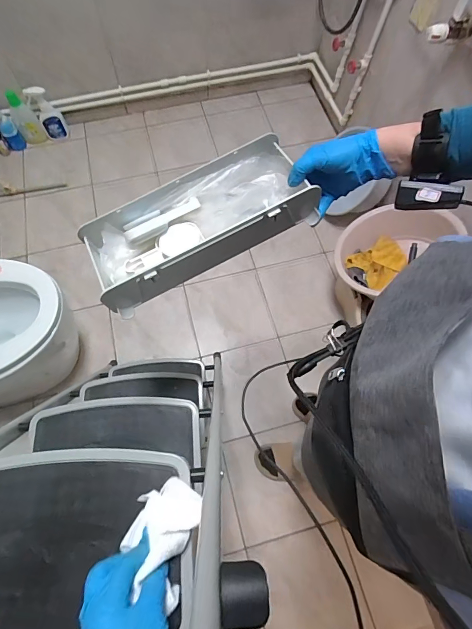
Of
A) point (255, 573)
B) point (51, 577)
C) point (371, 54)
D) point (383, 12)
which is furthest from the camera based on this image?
point (371, 54)

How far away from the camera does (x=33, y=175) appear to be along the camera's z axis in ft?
5.24

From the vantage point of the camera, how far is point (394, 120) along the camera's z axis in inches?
54.16

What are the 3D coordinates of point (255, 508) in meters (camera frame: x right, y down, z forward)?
(0.059, 0.619, 1.211)

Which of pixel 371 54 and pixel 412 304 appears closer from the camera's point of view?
pixel 412 304

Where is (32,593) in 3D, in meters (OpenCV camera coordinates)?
(-0.208, 0.283, 0.381)

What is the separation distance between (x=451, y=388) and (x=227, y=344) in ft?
3.67

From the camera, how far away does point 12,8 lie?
1.10 meters

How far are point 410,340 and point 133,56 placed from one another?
1.56 meters

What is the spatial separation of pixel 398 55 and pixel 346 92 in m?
0.27

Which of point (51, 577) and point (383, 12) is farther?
point (383, 12)

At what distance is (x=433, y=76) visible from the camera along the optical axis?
1.16m

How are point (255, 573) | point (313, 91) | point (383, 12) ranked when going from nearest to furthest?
point (255, 573) < point (383, 12) < point (313, 91)

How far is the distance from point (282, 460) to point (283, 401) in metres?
0.27

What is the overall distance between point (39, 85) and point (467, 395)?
1730 mm

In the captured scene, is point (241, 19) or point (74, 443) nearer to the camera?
point (74, 443)

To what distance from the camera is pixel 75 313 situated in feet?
4.31

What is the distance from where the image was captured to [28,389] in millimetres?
1178

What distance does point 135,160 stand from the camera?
164.3 cm

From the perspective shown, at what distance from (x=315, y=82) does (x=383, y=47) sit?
17.60 inches

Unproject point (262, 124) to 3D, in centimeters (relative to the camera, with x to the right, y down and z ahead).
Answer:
(12.6, -90.7, 165.1)

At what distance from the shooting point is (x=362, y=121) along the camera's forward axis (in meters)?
1.45

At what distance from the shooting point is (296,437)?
1274 millimetres
